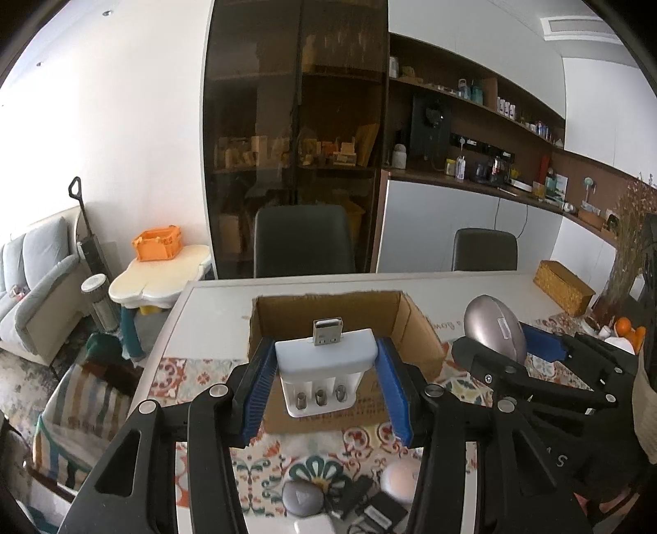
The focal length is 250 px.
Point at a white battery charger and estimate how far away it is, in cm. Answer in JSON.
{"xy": [325, 370], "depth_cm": 10.6}
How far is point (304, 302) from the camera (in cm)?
36.5
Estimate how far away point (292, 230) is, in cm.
95.4
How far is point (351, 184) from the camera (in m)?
1.24
